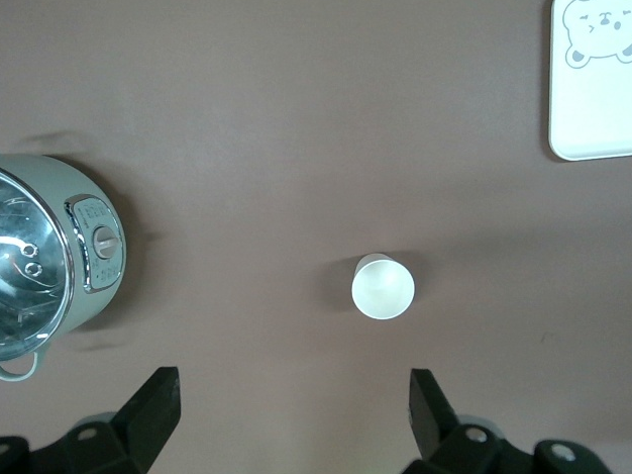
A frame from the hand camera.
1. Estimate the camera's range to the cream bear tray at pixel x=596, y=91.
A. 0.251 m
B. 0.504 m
B
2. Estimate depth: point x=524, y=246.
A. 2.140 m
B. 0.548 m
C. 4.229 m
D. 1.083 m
B
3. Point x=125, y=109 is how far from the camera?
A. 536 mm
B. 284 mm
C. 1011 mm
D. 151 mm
A
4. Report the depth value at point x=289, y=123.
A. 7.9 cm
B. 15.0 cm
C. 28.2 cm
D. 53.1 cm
D
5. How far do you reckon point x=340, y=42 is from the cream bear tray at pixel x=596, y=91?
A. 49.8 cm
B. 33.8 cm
B
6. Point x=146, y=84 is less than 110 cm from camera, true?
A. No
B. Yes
B
